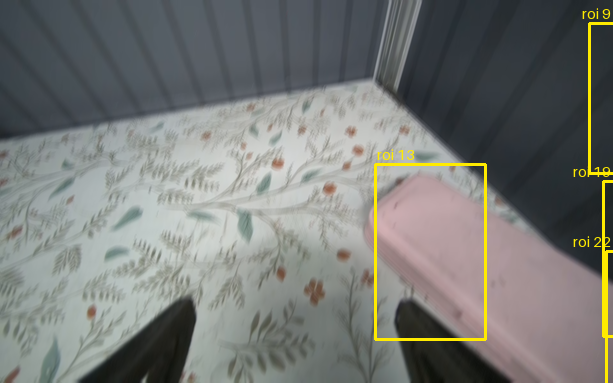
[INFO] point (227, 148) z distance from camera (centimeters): 30.2
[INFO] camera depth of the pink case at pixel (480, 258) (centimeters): 16.0
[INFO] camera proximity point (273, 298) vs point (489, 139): point (273, 298)
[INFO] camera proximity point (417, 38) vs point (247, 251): point (247, 251)
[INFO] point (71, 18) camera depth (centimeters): 29.2
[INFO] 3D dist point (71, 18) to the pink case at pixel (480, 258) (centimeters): 53.4
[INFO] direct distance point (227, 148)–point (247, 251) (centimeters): 15.5
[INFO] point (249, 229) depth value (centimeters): 21.6
